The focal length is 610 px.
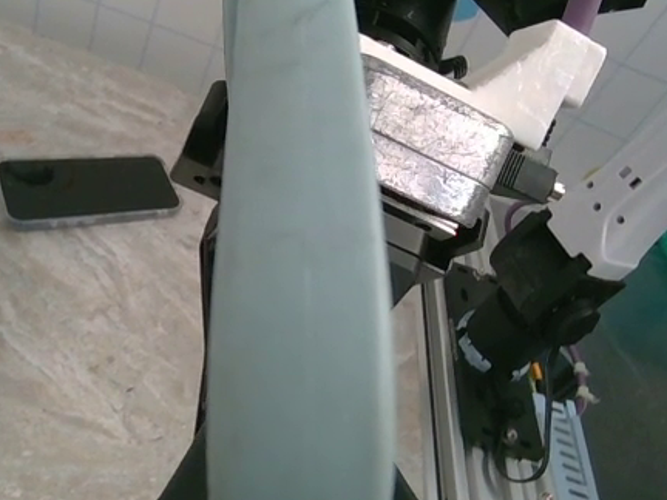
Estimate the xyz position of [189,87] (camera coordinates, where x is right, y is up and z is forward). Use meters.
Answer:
(-0.185, 0.208, 0.749)

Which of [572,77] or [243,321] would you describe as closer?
[243,321]

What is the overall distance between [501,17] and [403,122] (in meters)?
0.13

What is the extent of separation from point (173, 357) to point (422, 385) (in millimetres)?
209

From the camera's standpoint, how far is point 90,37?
0.71m

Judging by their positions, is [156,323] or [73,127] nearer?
[156,323]

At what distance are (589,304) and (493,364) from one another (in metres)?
0.10

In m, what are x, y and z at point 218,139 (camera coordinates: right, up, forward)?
(-0.037, 0.035, 0.190)

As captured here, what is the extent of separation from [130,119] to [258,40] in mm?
575

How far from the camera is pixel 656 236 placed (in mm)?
444

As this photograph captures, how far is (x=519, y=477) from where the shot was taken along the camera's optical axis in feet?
1.63

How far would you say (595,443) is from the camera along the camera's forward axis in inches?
21.93

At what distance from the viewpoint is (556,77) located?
13.6cm

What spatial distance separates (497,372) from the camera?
53.6 cm

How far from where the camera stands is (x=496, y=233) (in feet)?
2.39

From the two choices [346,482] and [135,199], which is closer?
[346,482]

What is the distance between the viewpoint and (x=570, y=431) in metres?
0.55

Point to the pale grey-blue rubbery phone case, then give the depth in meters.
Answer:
(294, 218), 0.054 meters
